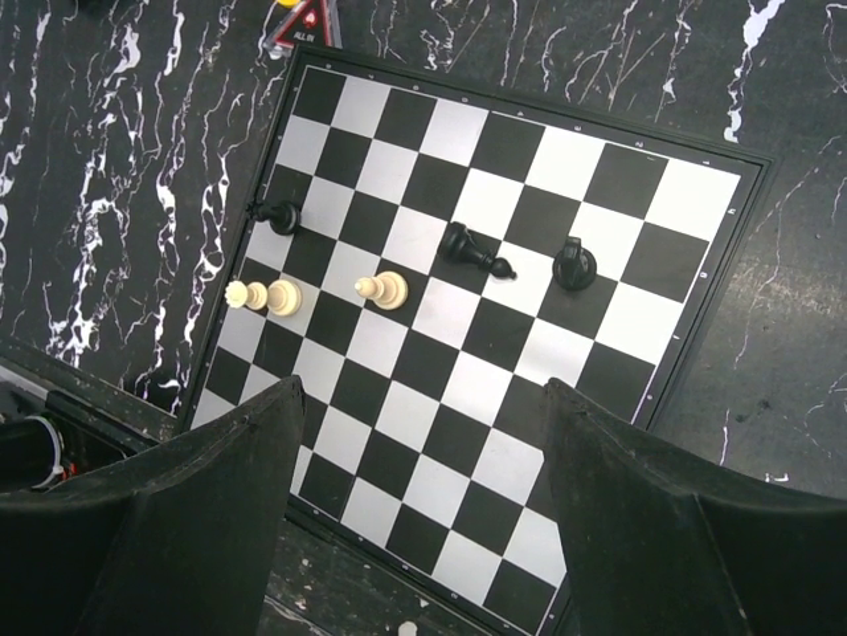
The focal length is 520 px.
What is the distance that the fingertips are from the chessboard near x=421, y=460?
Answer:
19.5 cm
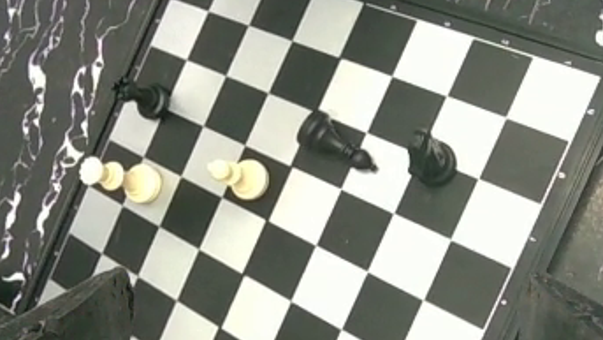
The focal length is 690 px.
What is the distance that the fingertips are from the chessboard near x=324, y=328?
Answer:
24.9 cm
